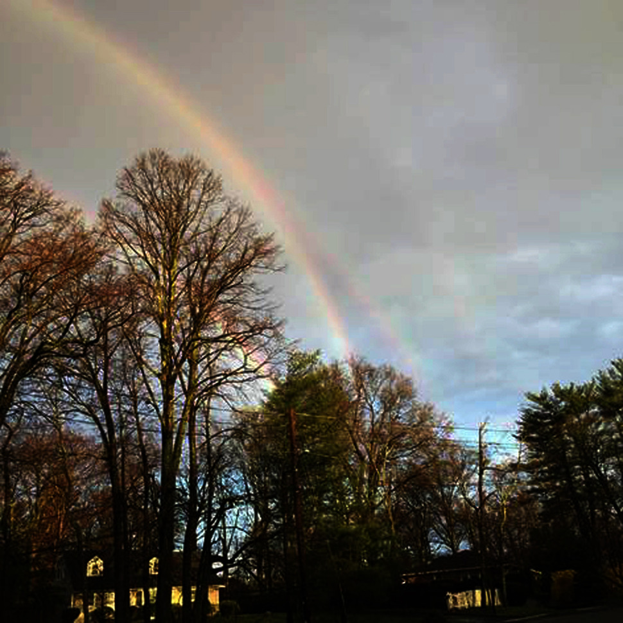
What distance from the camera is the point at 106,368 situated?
26.5m

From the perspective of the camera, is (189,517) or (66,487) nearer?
(189,517)

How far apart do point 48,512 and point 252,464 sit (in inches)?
565

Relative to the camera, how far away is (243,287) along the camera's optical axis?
26.8 m

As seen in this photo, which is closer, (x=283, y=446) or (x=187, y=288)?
(x=187, y=288)

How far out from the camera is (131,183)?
26.4 metres

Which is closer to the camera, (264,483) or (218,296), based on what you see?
(218,296)

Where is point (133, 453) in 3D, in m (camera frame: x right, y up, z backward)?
(-8.77, -7.00, -32.44)

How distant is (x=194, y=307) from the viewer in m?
26.0

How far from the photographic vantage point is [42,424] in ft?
78.8

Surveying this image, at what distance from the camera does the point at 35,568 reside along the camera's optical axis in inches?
1437

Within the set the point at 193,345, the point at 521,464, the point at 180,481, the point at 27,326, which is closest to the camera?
the point at 27,326

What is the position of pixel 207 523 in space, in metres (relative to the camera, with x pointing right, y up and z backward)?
(-5.10, -10.44, -32.44)

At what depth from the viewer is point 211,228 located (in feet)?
88.7

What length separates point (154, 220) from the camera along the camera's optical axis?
26.5 meters

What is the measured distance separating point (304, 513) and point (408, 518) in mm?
30037

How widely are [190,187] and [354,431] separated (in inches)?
935

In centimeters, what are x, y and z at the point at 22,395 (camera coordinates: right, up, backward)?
(-960, -278, -2189)

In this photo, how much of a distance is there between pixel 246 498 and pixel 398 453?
19363 mm

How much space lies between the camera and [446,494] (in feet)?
214

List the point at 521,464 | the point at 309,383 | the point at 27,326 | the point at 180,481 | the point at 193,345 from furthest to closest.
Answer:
the point at 521,464 > the point at 309,383 > the point at 180,481 > the point at 193,345 > the point at 27,326

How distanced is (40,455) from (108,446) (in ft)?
10.1

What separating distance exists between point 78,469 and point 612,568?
33736 mm
